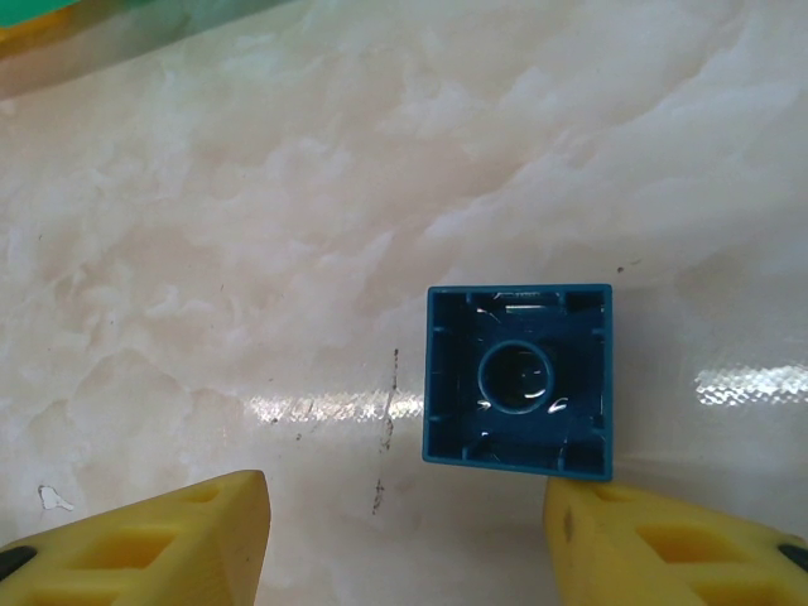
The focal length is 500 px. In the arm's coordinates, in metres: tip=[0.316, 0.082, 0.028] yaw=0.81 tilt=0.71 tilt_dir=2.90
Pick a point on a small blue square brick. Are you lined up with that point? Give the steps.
Small blue square brick: pixel (518, 381)
Spot straight below the gripper: (439, 478)
Offset right in the picture: about 0.020 m
Offset up in the picture: about 0.021 m
Picture right, in the arm's axes = (cos(yaw), sin(yaw)) = (cos(0.81), sin(0.81)) = (0.689, 0.724)
Picture up, in the arm's axes = (-sin(yaw), cos(yaw)) = (-0.724, 0.689)
Move = offset right * picture right + offset up * picture up = 0.020 * (0.689, 0.724) + 0.021 * (-0.724, 0.689) = (-0.001, 0.029) m
Goal = tip + move = (0.316, 0.082) + (-0.001, 0.029) = (0.315, 0.111) m
Length of the move = sqrt((-0.001)^2 + 0.029^2) = 0.029 m
Lined up (within 0.02 m)? 0.029 >= 0.02, so no
